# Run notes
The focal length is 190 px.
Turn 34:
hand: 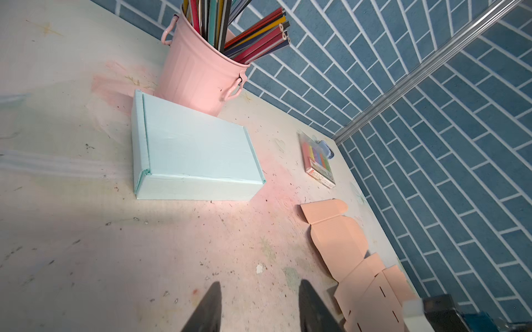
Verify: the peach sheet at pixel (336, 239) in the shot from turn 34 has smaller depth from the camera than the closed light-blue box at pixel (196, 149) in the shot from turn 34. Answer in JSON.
{"estimate": false}

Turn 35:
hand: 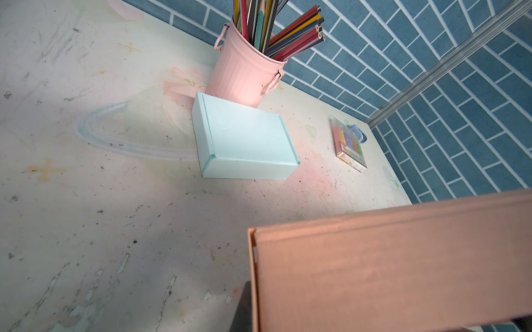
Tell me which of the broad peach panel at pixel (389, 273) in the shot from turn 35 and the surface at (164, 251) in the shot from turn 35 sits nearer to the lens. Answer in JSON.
{"estimate": "broad peach panel at pixel (389, 273) in the shot from turn 35"}

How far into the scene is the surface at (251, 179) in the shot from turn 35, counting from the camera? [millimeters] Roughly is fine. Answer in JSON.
{"estimate_mm": 295}

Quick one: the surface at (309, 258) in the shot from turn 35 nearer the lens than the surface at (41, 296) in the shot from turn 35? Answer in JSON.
{"estimate": true}

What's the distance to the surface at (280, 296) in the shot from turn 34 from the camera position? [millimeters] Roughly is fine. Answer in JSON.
{"estimate_mm": 241}

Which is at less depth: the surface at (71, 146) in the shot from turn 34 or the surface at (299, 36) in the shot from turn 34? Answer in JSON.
{"estimate": "surface at (71, 146) in the shot from turn 34"}

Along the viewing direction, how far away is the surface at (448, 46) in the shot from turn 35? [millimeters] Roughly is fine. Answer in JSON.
{"estimate_mm": 584}

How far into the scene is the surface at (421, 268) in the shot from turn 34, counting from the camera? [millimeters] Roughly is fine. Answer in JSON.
{"estimate_mm": 581}

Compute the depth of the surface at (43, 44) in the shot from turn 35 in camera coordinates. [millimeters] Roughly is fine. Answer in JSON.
{"estimate_mm": 226}

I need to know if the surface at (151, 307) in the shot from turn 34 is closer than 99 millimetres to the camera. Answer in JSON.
{"estimate": false}

